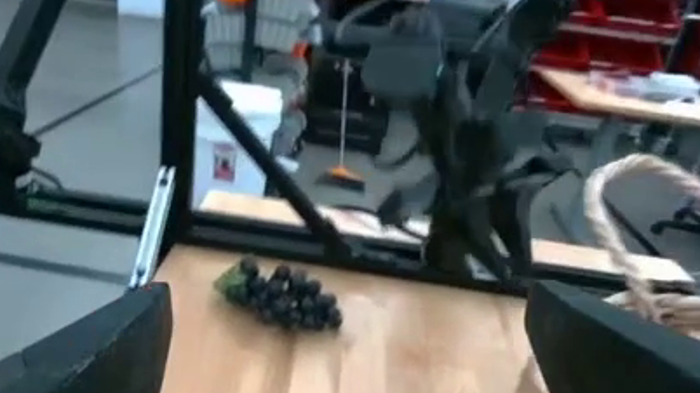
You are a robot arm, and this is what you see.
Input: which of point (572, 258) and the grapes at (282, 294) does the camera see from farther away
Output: point (572, 258)
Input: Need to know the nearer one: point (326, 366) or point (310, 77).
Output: point (326, 366)
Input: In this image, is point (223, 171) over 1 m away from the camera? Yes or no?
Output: yes
